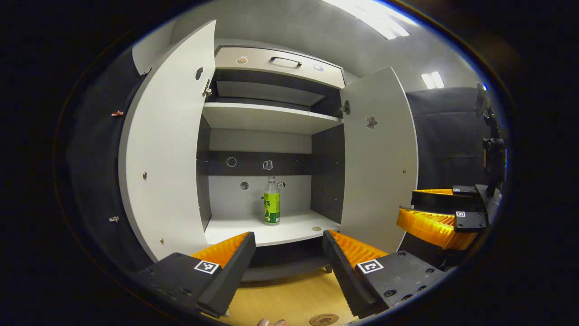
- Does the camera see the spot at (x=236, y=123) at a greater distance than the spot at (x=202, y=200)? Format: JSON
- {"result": true}
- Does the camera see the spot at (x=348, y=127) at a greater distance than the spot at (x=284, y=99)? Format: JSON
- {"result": false}
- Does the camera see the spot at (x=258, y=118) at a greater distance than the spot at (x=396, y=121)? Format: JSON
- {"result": true}
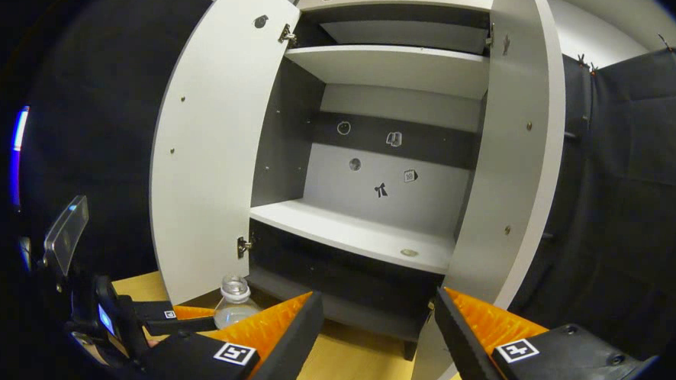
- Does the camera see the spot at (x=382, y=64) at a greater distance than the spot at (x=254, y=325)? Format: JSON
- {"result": true}
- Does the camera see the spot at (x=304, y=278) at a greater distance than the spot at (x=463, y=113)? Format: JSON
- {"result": true}
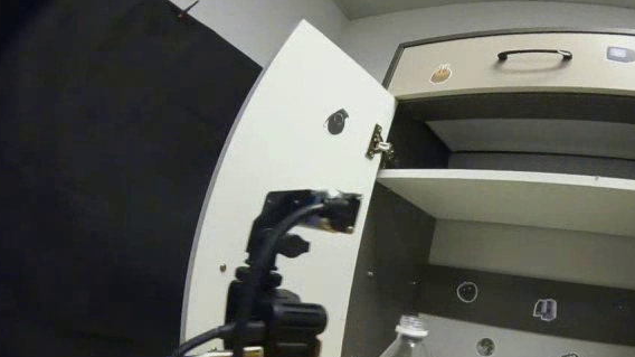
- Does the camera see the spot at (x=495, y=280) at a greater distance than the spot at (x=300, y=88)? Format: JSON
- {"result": true}
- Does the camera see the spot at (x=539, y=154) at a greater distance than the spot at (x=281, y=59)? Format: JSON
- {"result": true}
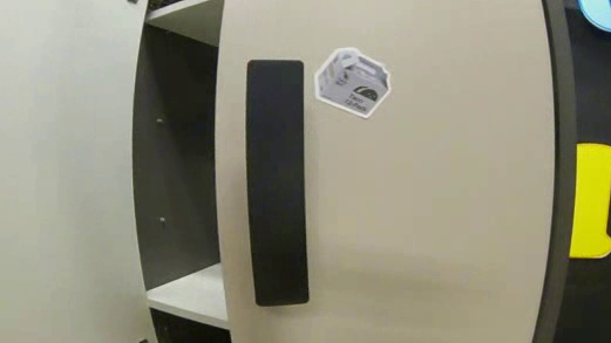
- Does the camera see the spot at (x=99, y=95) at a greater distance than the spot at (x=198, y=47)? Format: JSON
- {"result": false}
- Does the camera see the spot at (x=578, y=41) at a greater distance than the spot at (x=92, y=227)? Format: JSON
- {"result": true}
